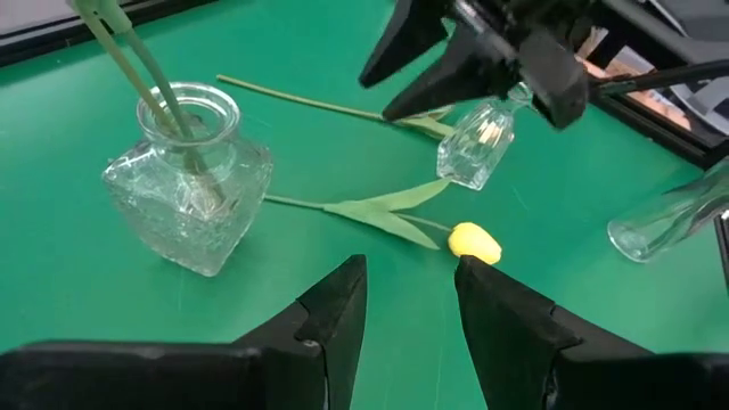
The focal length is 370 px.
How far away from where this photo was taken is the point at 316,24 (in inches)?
19.16

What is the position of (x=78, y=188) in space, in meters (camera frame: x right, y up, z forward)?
(-0.206, 0.014, 0.260)

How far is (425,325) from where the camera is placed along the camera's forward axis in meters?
0.284

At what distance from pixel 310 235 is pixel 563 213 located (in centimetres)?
29.5

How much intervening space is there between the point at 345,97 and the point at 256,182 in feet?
0.774

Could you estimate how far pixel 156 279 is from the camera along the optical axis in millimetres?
243

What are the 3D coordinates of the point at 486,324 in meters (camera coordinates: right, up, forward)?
(0.025, -0.025, 0.078)

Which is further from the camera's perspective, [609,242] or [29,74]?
[609,242]

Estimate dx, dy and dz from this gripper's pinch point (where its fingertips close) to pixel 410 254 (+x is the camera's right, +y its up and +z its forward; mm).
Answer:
(26, -20, 208)

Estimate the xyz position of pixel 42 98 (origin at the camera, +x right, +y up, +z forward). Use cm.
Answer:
(-26.2, 8.9, 29.4)

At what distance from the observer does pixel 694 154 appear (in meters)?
0.585

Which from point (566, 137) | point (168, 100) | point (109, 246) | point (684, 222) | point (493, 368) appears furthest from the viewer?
point (566, 137)

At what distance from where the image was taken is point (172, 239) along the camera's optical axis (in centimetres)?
20.3

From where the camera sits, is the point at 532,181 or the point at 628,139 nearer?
the point at 532,181

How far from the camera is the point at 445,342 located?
0.280 m

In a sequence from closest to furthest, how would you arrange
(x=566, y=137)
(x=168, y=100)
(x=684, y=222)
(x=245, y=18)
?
(x=168, y=100) → (x=684, y=222) → (x=245, y=18) → (x=566, y=137)

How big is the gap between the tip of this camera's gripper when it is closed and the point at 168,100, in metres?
0.130

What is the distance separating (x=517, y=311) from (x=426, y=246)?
0.258m

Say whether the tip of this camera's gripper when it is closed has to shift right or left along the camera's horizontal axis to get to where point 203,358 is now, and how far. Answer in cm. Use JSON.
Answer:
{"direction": "left", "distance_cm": 2.6}

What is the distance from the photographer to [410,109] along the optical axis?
0.233 metres

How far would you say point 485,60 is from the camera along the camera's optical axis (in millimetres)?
206

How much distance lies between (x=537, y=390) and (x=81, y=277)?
0.268 m

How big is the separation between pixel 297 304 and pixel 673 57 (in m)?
1.014

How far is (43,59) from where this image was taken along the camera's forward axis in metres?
0.319

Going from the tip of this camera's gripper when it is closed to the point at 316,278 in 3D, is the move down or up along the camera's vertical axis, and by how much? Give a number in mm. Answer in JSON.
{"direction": "down", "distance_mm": 33}

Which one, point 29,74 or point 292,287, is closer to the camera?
point 292,287

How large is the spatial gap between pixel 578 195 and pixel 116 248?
1.550 ft
